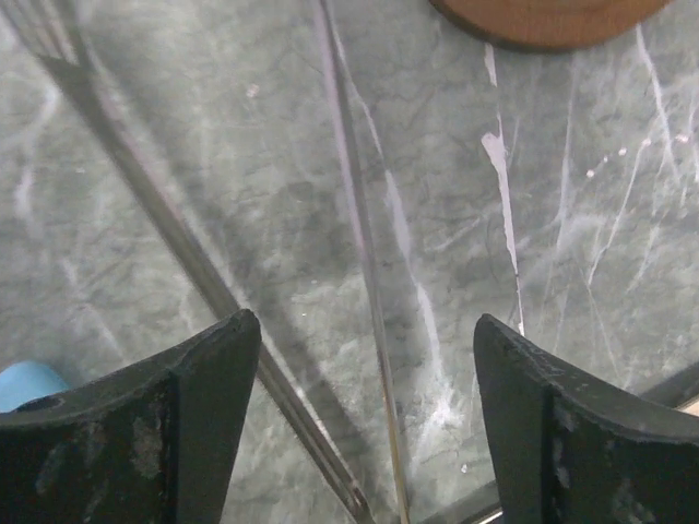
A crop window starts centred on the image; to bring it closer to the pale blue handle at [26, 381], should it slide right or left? Left
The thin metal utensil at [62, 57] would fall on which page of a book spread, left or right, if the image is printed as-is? Left
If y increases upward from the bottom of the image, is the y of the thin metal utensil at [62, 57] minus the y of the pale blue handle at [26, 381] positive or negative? Positive
